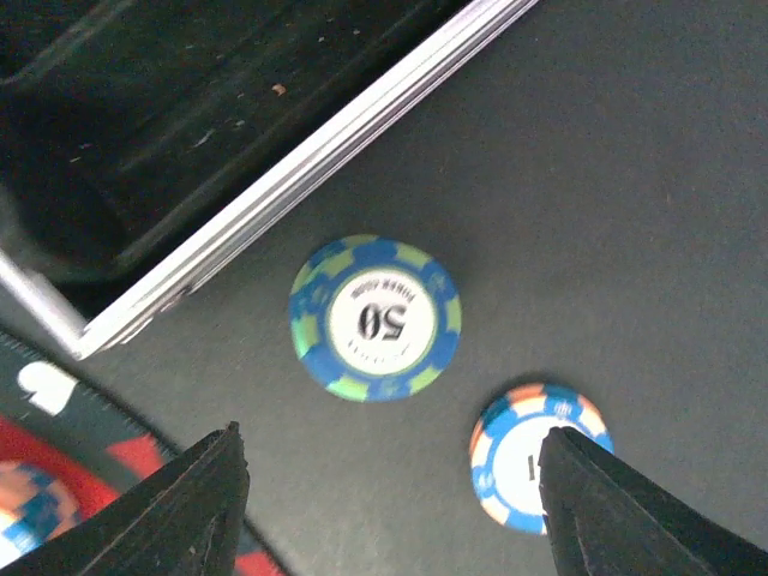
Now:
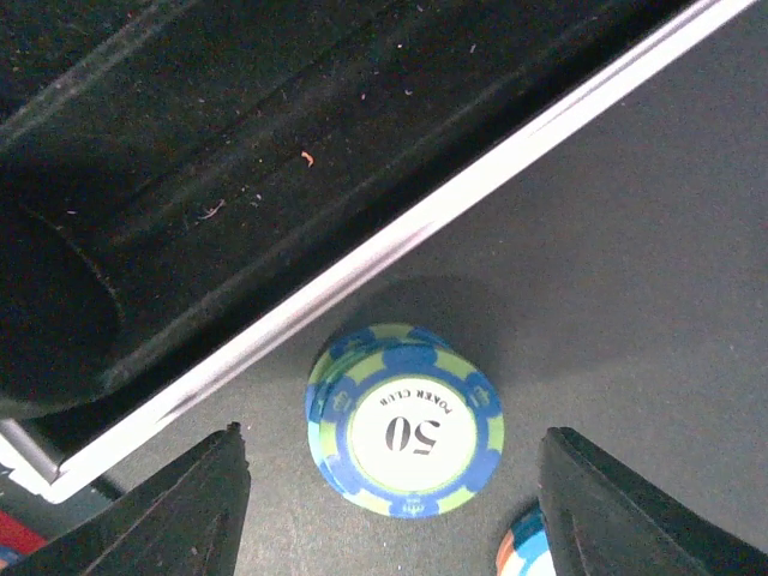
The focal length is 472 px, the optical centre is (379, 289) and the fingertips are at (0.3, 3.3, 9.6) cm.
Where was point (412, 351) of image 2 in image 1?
[377, 247]
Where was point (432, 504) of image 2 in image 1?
[404, 384]
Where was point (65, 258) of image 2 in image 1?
[80, 186]
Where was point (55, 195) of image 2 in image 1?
[71, 129]
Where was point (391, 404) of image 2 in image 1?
[362, 295]
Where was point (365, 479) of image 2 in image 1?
[344, 364]
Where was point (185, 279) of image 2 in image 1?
[181, 189]
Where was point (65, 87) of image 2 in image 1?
[81, 31]
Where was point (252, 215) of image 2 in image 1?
[234, 138]
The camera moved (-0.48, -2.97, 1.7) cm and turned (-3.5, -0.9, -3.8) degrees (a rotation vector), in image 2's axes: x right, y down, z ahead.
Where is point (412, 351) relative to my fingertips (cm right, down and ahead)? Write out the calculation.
Same point in image 1: (377, 247)
Lens distortion: small
With the camera's turn undone = (377, 247) rotated by (3.5, 0.9, 3.8) degrees = (388, 218)
Disparity in y = 218 - 351 = -133 px
Pixels from centre = 218 - 289 = -71 px
Depth = (focal length * move down - pixels from centre * move ahead) / disparity = (472 * (-2.97) - (-71) * 1.7) / (-133) = (-1401.84 - (-120.7)) / (-133) = -1281.14 / (-133) = 9.6 cm
Right of the camera = (x - centre x) * depth / focal length = (412 - 379) * 9.6 / 472 = 0.7 cm
Down from the camera = (y - centre y) * depth / focal length = (351 - 289) * 9.6 / 472 = 1.3 cm
Offset = (right, down, depth) - fingertips = (0.7, 1.3, 9.6) - (0.3, 3.3, 9.6) = (0.4, -2.0, 0.0) cm
Between the fingers? no
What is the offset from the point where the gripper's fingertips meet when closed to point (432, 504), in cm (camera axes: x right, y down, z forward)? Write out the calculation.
Same point in image 1: (404, 384)
Lens distortion: small
With the camera's turn undone = (404, 384) rotated by (3.5, 0.9, 3.8) degrees = (406, 356)
Disparity in y = 356 - 504 = -148 px
Pixels from centre = 356 - 289 = 67 px
Depth = (focal length * move down - pixels from centre * move ahead) / disparity = (472 * (-2.97) - 67 * 1.7) / (-148) = (-1401.84 - 113.9) / (-148) = -1515.74 / (-148) = 10.2 cm
Right of the camera = (x - centre x) * depth / focal length = (432 - 379) * 10.2 / 472 = 1.1 cm
Down from the camera = (y - centre y) * depth / focal length = (504 - 289) * 10.2 / 472 = 4.6 cm
Offset = (right, down, depth) - fingertips = (1.1, 4.6, 10.2) - (0.3, 3.3, 9.6) = (0.8, 1.3, 0.6) cm
Between the fingers? maybe
